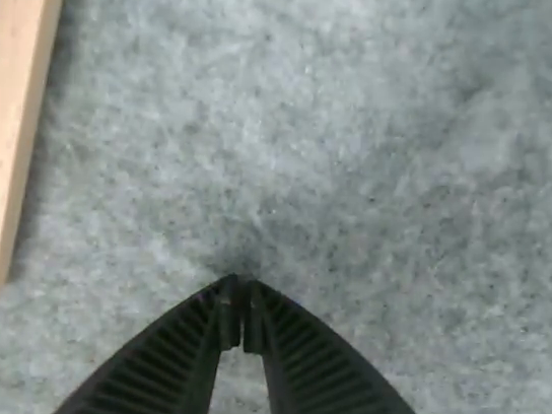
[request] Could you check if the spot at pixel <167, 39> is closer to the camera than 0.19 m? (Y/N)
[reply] Y
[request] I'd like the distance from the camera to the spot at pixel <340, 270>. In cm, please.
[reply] 12.0 cm
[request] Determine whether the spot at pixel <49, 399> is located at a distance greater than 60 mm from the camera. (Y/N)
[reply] Y
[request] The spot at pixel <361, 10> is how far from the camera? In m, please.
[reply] 0.107 m
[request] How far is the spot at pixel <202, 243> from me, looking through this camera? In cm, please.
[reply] 11.6 cm
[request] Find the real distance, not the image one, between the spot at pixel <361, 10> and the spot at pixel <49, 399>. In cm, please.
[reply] 12.7 cm
